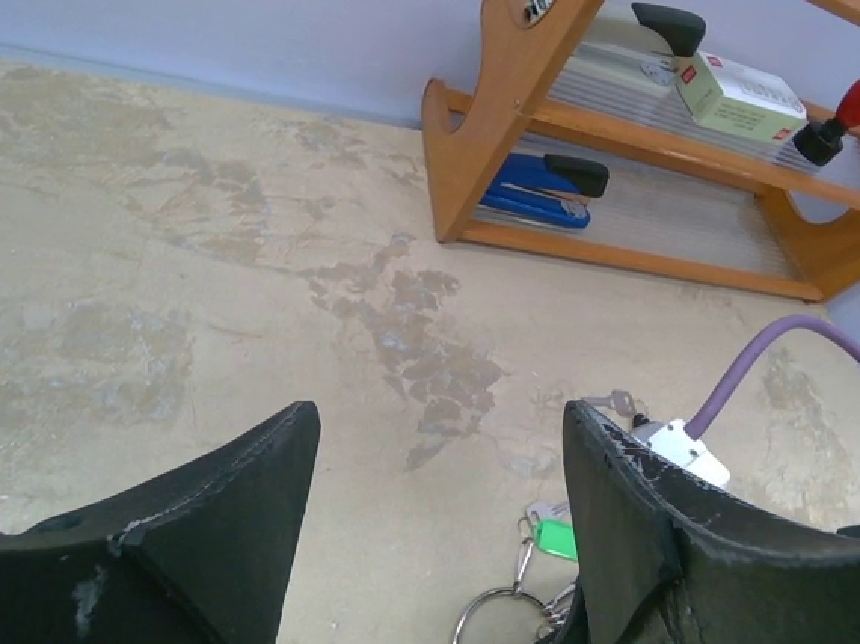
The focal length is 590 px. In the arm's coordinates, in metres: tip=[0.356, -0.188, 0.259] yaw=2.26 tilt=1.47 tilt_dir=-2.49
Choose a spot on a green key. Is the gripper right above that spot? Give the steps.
Green key: at (552, 536)
Spot straight below the gripper: (288, 596)
Gap right in the picture ≈ 0.171 m
Gap up in the picture ≈ 0.051 m
Picture right, in the arm's axes = (cos(yaw), sin(yaw)) = (cos(2.26), sin(2.26)) = (-0.636, 0.772)
Picture up, in the arm's axes = (-sin(yaw), cos(yaw)) = (-0.772, -0.636)
Move = gap right * picture right + gap up * picture up = 0.171 * (-0.636, 0.772) + 0.051 * (-0.772, -0.636) = (-0.148, 0.100) m
Goal = tip + move = (0.356, -0.188) + (-0.148, 0.100) = (0.208, -0.088) m
Length of the move = sqrt((-0.148)^2 + 0.100^2) = 0.179 m
Lined up (within 0.02 m)? 0.179 >= 0.02, so no
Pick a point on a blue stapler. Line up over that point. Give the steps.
Blue stapler: at (536, 189)
Spot straight below the gripper: (288, 596)
Gap right in the picture ≈ 0.160 m
Gap up in the picture ≈ 0.361 m
Picture right, in the arm's axes = (cos(yaw), sin(yaw)) = (cos(2.26), sin(2.26)) = (-0.636, 0.772)
Picture up, in the arm's axes = (-sin(yaw), cos(yaw)) = (-0.772, -0.636)
Move = gap right * picture right + gap up * picture up = 0.160 * (-0.636, 0.772) + 0.361 * (-0.772, -0.636) = (-0.380, -0.106) m
Goal = tip + move = (0.356, -0.188) + (-0.380, -0.106) = (-0.024, -0.294) m
Length of the move = sqrt((-0.380)^2 + (-0.106)^2) = 0.395 m
Already lined up (within 0.02 m)? 0.395 >= 0.02, so no
